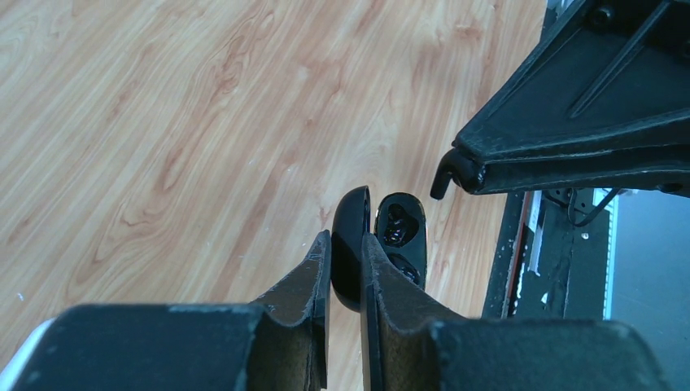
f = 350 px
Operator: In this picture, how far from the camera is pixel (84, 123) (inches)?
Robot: 13.5 inches.
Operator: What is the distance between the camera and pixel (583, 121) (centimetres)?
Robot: 11.5 centimetres.
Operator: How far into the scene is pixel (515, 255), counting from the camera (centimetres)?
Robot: 42.5 centimetres.
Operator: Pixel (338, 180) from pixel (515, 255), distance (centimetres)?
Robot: 23.3 centimetres.
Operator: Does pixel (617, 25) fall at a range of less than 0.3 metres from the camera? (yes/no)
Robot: Yes.
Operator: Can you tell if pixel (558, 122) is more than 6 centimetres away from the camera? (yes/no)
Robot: Yes.
